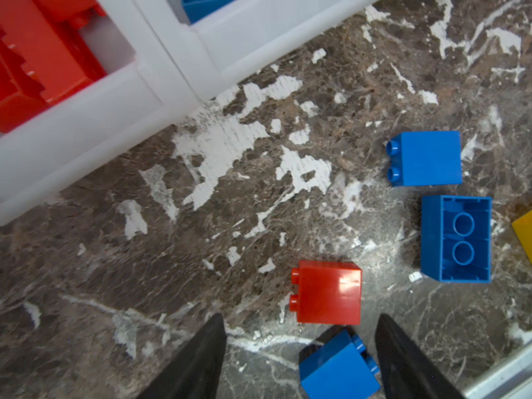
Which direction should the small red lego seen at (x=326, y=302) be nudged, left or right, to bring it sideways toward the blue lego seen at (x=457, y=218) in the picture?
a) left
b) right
b) right
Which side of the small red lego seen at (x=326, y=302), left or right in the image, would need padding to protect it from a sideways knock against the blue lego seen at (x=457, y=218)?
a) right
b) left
a) right
